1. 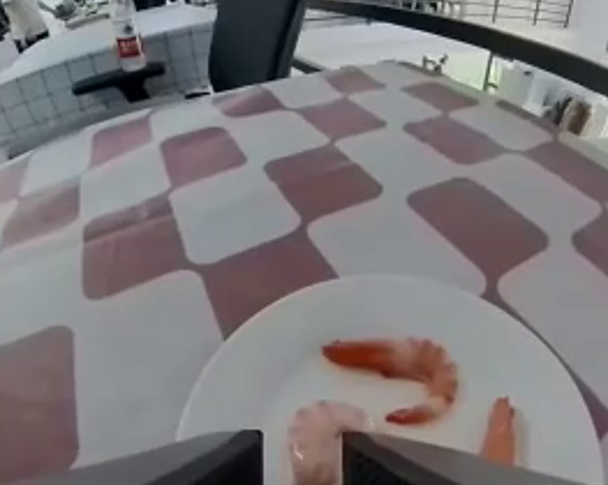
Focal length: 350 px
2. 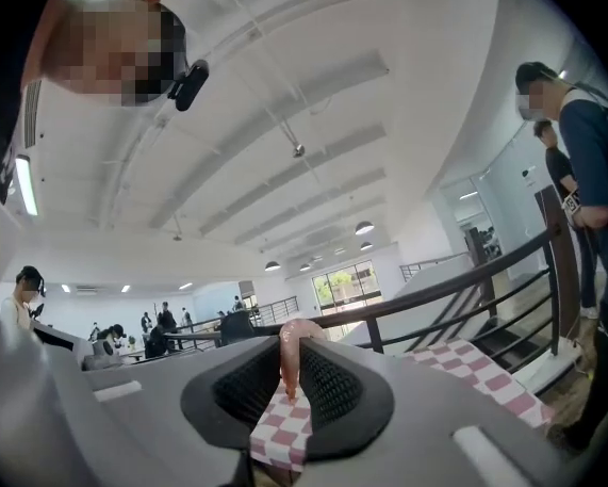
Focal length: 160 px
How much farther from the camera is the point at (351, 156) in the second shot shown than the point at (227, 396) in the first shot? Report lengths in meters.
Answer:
3.230
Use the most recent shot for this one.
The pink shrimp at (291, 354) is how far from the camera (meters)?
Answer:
0.093
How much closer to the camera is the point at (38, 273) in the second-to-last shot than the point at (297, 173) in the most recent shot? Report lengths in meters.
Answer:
3.175
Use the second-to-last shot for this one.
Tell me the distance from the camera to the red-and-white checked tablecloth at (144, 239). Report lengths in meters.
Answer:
0.206
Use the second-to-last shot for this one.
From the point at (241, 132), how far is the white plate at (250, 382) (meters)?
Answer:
0.239
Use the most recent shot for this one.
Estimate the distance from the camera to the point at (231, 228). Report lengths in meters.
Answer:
4.627
